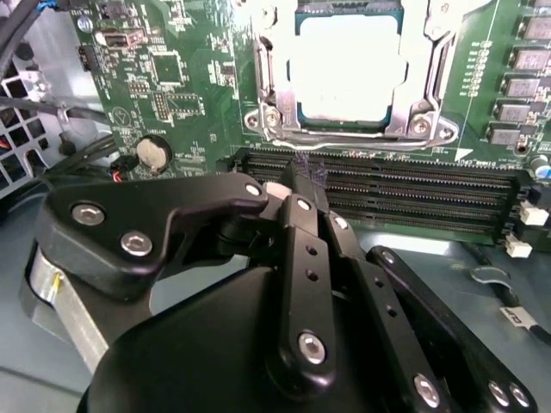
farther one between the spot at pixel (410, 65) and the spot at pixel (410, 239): The spot at pixel (410, 239).
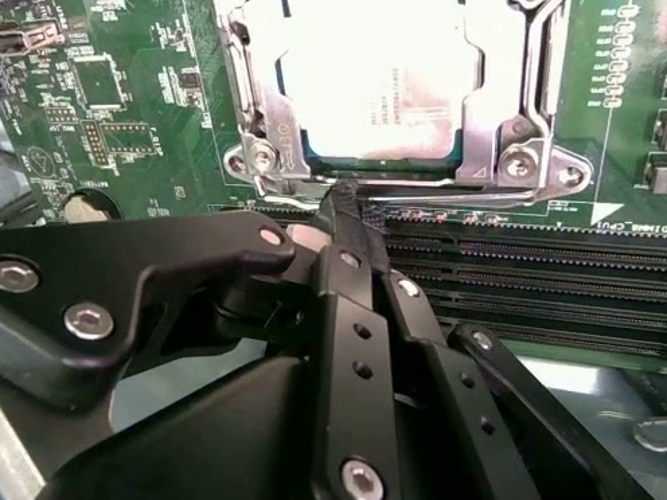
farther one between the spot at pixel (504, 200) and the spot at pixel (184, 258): The spot at pixel (504, 200).
